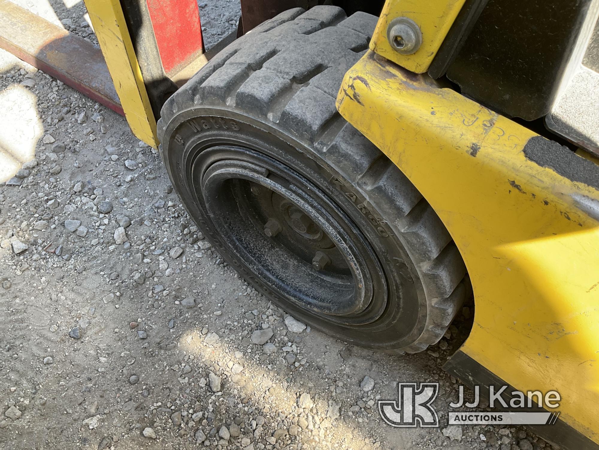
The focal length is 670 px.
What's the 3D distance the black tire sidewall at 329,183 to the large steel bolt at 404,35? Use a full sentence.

The distance of the black tire sidewall at 329,183 from the large steel bolt at 404,35 is about 0.26 m.

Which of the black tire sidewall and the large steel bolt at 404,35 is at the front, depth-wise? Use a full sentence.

Of the black tire sidewall and the large steel bolt at 404,35, the one in front from the camera's view is the large steel bolt.

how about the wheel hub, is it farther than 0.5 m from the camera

Yep

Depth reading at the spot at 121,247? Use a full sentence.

The spot at 121,247 lies at roughly 1.44 m from the camera.

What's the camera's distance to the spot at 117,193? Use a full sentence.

The spot at 117,193 has a depth from the camera of 1.54 m.

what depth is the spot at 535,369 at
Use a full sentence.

Relative to the camera, the spot at 535,369 sits at a depth of 0.96 m.

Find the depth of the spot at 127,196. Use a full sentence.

The depth at the spot at 127,196 is 1.53 m.

